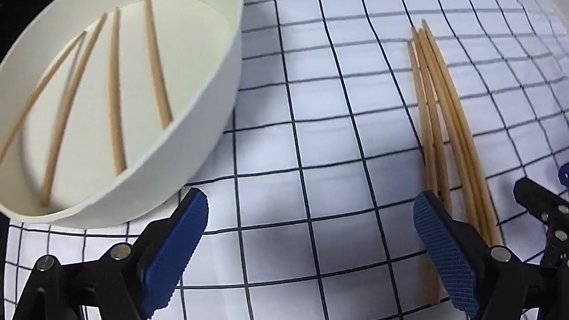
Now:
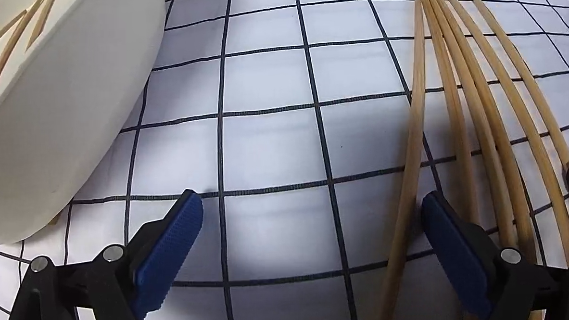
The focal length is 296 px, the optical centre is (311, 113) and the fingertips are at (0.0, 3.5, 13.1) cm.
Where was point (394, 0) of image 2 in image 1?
[396, 42]
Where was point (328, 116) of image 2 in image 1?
[358, 122]
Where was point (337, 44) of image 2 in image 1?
[360, 76]
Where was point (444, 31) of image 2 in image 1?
[428, 63]
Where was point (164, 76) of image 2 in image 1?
[247, 95]
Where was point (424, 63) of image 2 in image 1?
[417, 89]
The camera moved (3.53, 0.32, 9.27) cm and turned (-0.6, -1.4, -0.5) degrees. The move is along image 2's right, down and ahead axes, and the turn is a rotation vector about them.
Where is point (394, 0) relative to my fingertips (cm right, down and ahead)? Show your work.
In image 1: (396, 42)
Lens distortion: too large to triangulate
Depth by eye: about 18.7 cm
Right of the camera: about 5.7 cm
Down from the camera: about -7.7 cm
Offset = (right, down, depth) - fingertips = (5.7, -7.7, 18.7) - (0.0, 3.5, 13.1) = (5.7, -11.2, 5.6) cm
Between the fingers? no
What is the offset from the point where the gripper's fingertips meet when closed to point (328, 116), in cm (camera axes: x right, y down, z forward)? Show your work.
In image 1: (358, 122)
Lens distortion: small
With the camera's turn undone = (358, 122) rotated by (0.6, 1.4, 0.5) degrees = (365, 119)
Parallax in x = 365 - 328 = 37 px
Pixels from centre = 365 - 311 = 54 px
Depth = (focal length * move right - pixels from centre * move ahead) / parallax = (296 * 3.53 - 54 * 9.27) / 37 = (1044.88 - 500.58) / 37 = 544.3 / 37 = 14.7 cm
Right of the camera = (x - centre x) * depth / focal length = (328 - 311) * 14.7 / 296 = 0.8 cm
Down from the camera = (y - centre y) * depth / focal length = (116 - 113) * 14.7 / 296 = 0.1 cm
Offset = (right, down, depth) - fingertips = (0.8, 0.1, 14.7) - (0.0, 3.5, 13.1) = (0.8, -3.4, 1.6) cm
Between the fingers? no
